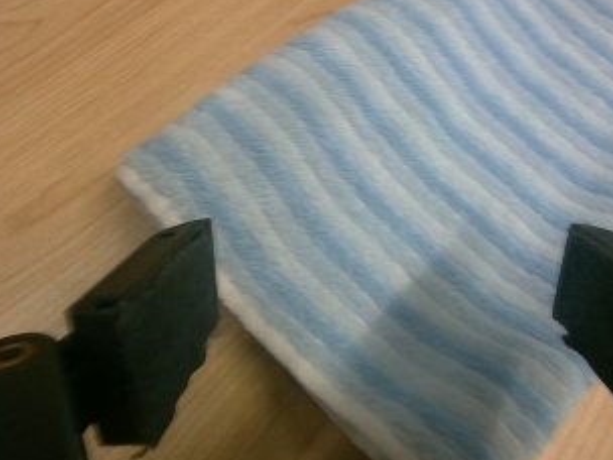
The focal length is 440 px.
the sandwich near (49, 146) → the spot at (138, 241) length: sandwich not found
the spot at (190, 428) z distance from camera: 12 centimeters
the striped cloth near (444, 192) depth value: 13 centimeters
the spot at (234, 311) depth: 11 centimeters
